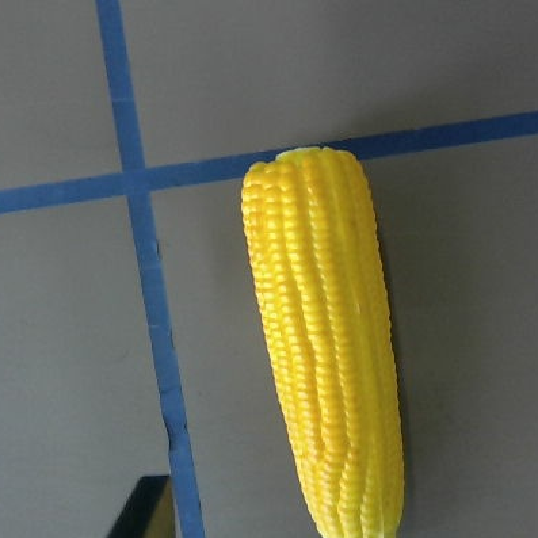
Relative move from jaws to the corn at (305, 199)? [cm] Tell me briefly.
Approximately 1.5 centimetres left, 7.3 centimetres up and 7.4 centimetres forward.
